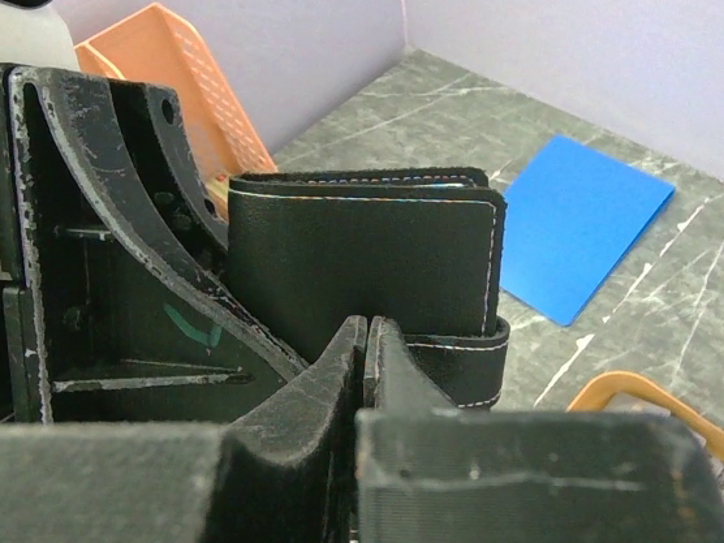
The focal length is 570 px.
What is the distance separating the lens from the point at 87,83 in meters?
0.137

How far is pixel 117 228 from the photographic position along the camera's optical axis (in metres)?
0.135

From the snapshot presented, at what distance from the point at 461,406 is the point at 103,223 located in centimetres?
10.4

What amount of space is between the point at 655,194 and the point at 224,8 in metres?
0.558

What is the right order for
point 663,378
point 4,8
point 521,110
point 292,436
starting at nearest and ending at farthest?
point 292,436, point 4,8, point 663,378, point 521,110

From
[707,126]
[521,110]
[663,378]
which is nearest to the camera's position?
[663,378]

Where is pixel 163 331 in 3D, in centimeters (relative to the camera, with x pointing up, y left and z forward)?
(-1.6, 5.2, 15.3)

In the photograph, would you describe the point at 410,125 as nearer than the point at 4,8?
No

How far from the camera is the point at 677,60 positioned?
60.3cm

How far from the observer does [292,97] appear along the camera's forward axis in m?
0.826

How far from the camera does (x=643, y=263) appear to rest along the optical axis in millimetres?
602

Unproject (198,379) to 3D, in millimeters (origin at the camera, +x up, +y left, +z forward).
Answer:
(-28, 43, 151)

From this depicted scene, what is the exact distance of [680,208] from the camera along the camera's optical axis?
634mm

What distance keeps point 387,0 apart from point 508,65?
0.219 metres

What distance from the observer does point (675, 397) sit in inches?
20.22

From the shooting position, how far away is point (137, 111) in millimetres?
163

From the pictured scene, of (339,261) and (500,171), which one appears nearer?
(339,261)

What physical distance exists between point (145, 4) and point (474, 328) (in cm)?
62.5

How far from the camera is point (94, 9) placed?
0.591 m

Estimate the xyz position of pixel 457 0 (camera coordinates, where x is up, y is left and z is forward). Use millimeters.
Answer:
(387, -137, 791)

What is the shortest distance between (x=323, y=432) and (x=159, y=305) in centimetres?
8.7

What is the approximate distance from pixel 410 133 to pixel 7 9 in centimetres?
68.3

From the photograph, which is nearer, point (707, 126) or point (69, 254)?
point (69, 254)
